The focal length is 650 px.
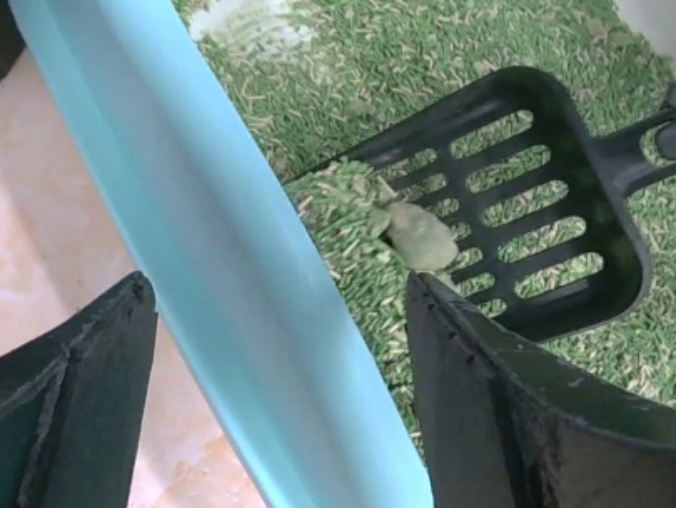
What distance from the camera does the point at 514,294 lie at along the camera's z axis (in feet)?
0.871

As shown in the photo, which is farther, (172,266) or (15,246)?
(15,246)

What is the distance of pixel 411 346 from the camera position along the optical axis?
0.480 ft

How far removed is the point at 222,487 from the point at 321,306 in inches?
6.90

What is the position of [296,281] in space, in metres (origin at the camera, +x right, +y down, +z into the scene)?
(-0.011, 0.007, 0.168)

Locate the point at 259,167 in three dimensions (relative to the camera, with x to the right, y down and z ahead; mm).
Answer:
(-20, -22, 167)

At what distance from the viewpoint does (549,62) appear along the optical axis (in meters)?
0.357

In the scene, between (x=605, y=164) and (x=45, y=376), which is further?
(x=605, y=164)

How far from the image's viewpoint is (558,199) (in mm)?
260

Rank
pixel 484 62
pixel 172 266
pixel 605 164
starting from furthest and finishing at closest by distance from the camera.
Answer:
pixel 484 62
pixel 605 164
pixel 172 266

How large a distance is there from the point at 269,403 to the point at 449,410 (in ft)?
0.350

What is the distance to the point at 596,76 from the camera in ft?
1.185

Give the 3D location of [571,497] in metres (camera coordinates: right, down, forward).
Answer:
(0.023, 0.024, 0.069)

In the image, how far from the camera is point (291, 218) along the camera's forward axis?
168mm

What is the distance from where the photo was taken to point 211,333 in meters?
0.219

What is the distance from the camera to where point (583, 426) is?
0.222 ft

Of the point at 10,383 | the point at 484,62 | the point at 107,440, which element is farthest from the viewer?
the point at 484,62

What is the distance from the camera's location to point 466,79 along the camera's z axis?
0.342 m

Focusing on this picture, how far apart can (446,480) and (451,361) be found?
23 millimetres

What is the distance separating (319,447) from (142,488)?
14.4 centimetres

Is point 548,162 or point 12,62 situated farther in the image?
point 12,62

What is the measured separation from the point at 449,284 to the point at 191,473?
0.149 meters

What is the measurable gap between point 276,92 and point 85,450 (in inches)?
10.07
